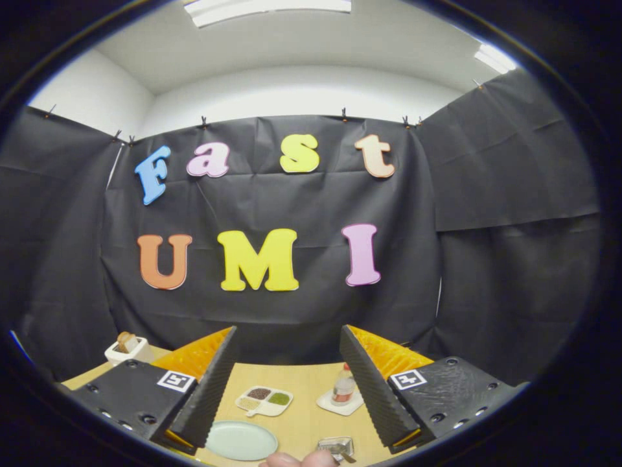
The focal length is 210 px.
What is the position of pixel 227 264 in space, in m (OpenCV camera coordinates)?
(-0.337, 0.147, 0.794)

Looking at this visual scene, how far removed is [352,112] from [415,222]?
2.764ft

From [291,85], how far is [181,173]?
3.304 feet

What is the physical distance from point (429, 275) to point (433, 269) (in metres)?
0.041

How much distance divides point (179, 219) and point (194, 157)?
0.373 metres

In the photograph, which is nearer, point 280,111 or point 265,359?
point 265,359

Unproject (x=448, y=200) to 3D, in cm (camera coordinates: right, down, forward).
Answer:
(68.0, -19.0, 84.8)

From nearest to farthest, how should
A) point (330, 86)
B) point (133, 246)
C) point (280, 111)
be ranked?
point (133, 246)
point (280, 111)
point (330, 86)

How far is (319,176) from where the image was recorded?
36.10 inches

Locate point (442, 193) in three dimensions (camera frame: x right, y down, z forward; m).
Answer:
(0.675, -0.234, 0.889)

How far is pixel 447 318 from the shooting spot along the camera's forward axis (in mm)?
746

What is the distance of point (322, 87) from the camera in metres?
1.092

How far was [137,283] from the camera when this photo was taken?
0.704m

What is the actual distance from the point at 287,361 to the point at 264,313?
300 millimetres

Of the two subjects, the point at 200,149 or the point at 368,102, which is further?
the point at 368,102

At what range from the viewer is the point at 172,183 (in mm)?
816

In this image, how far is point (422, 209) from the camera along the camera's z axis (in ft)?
3.034

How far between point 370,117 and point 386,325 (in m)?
1.356

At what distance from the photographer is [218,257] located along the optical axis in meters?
0.800

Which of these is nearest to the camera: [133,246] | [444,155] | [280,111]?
[133,246]

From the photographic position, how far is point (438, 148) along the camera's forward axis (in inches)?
35.25

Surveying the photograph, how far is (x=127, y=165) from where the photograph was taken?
0.774 metres
